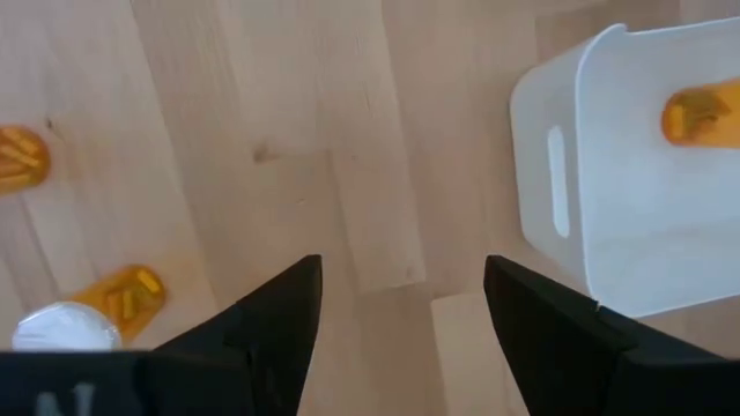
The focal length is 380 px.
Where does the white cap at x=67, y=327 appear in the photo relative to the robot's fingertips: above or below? In the photo, the white cap at x=67, y=327 is below the robot's fingertips.
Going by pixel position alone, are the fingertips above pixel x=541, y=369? Yes.
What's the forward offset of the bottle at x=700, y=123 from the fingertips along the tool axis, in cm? I'd say 13.5cm.
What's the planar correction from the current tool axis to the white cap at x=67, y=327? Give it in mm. Go 149mm to the left and 57mm down.
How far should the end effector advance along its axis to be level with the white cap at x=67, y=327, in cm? About 4.5cm, forward only.
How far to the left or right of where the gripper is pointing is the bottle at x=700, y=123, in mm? Approximately 193mm to the right.
